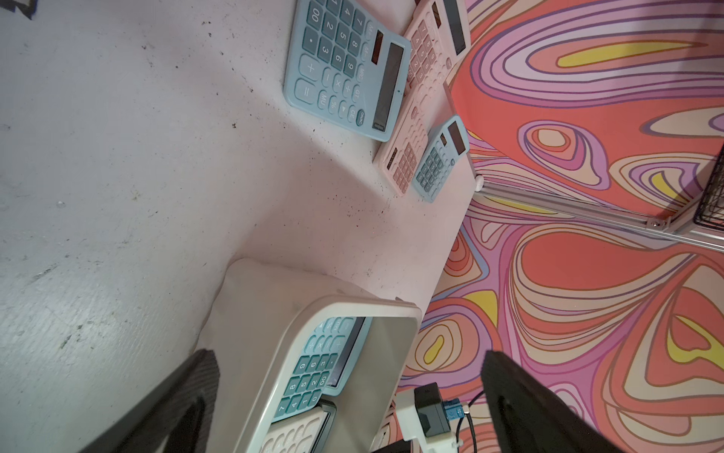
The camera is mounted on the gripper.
[request] Quick one: point (550, 426) nearer the lens than point (427, 79)?
[reply] yes
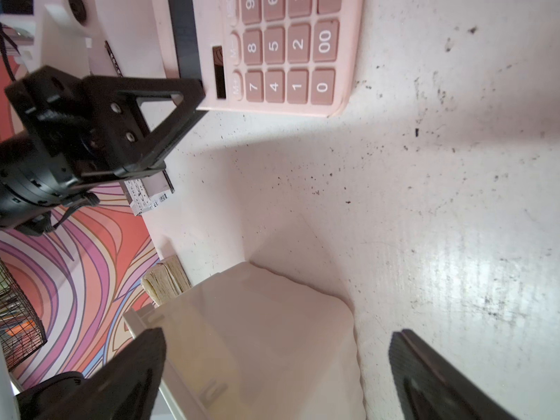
[request] Quick one: point (267, 144) nearer the lens than point (543, 322)?
[reply] no
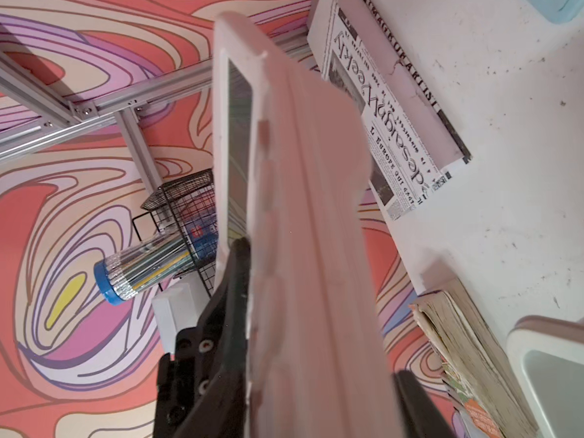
[request] Quick one: point (15, 79) nearer the lens than point (566, 303)?
[reply] no
